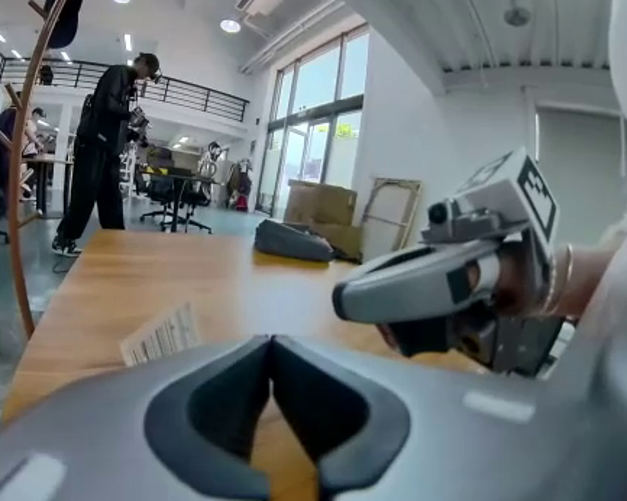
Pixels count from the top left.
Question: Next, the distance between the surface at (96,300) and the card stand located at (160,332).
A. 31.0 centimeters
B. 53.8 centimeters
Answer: A

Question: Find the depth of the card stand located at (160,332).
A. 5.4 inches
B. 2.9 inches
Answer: A

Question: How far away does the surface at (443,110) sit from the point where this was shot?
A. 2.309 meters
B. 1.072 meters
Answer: A

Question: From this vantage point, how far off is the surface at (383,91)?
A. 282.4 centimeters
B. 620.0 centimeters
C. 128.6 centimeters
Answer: A

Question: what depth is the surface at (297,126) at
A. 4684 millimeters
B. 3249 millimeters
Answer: A

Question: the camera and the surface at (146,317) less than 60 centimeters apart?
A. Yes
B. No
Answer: A

